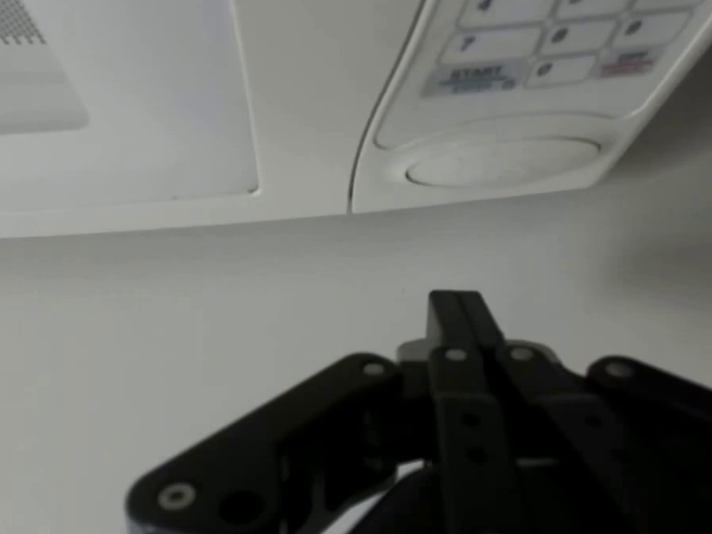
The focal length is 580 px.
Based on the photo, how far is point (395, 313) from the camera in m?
0.22

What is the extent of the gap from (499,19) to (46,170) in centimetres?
13.2

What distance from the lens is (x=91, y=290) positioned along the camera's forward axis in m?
0.22

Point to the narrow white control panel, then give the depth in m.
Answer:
(542,67), 0.152 m

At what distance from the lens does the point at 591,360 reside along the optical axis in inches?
8.62

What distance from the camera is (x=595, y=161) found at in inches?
7.84

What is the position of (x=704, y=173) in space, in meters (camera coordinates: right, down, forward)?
(0.148, -0.040, 0.251)

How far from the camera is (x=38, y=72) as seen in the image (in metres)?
0.16

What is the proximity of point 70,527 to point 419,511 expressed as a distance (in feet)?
0.51

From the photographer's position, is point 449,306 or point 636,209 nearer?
point 449,306

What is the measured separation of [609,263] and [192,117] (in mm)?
170

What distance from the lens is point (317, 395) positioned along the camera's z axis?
11.1 cm

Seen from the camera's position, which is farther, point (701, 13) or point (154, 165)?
point (154, 165)

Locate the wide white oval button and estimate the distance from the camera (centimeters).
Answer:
[506, 161], 18.8 centimeters

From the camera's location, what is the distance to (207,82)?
5.59 inches

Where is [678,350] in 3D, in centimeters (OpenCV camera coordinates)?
(12.1, 3.1, 22.1)

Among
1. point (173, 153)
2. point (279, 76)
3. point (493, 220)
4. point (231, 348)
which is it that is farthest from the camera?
point (493, 220)

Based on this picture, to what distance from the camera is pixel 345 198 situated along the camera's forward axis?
0.663ft

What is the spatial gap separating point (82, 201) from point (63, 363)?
0.06m
